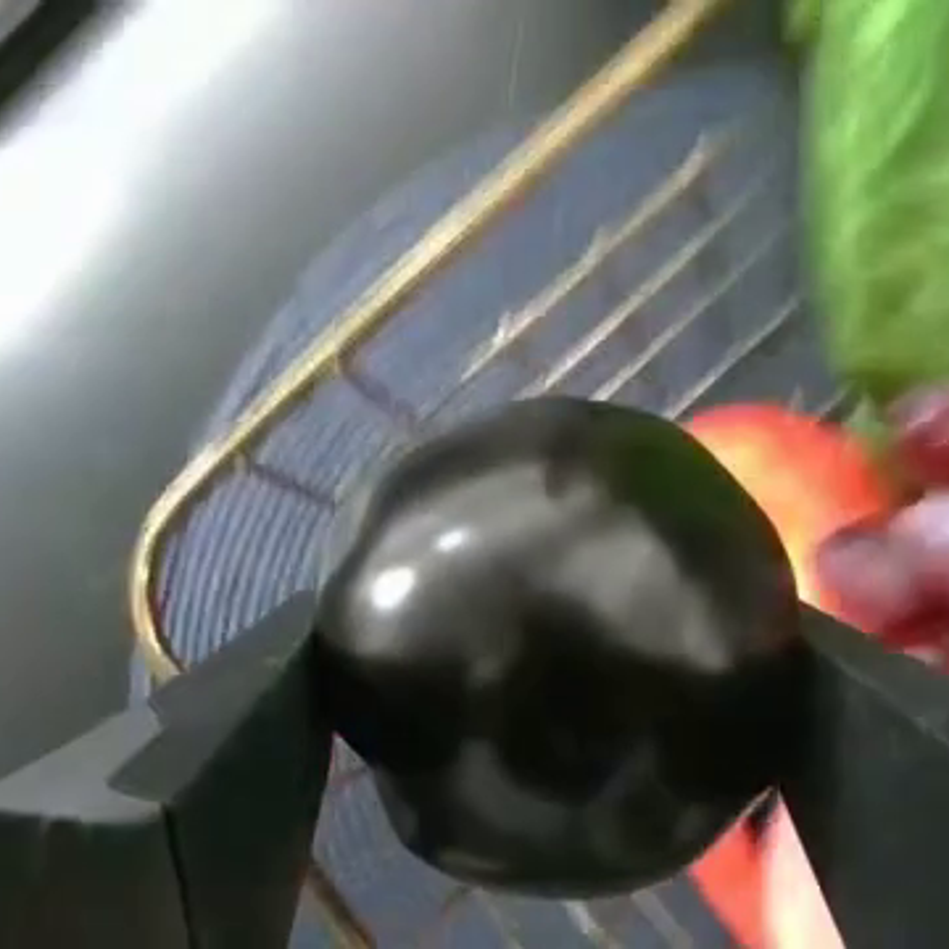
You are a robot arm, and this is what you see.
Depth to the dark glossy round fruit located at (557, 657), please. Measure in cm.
around 7.9 centimetres
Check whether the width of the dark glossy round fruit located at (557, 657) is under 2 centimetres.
no
